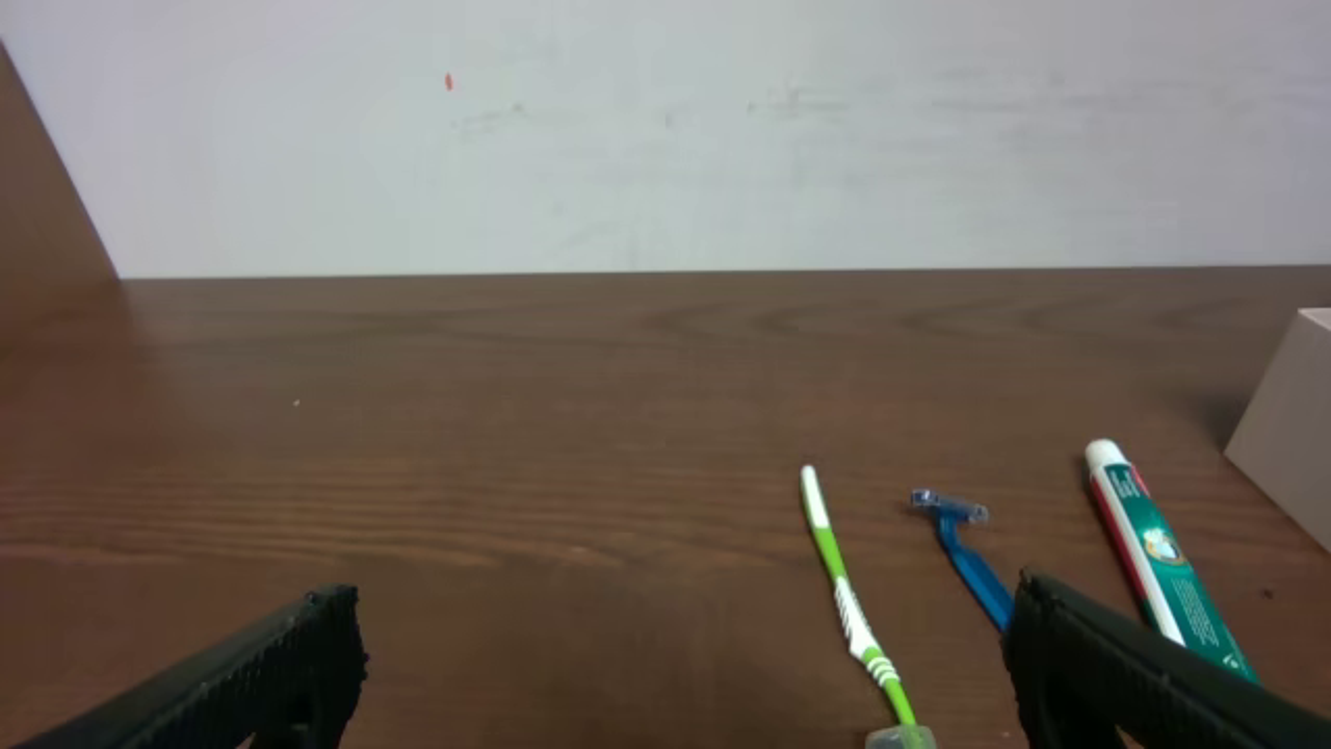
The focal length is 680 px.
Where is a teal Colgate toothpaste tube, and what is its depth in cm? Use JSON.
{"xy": [1186, 616], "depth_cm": 27.0}
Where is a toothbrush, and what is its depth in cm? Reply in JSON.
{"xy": [866, 652], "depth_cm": 26.8}
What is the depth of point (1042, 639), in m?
0.09
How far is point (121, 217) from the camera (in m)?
0.60
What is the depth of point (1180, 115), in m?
0.54
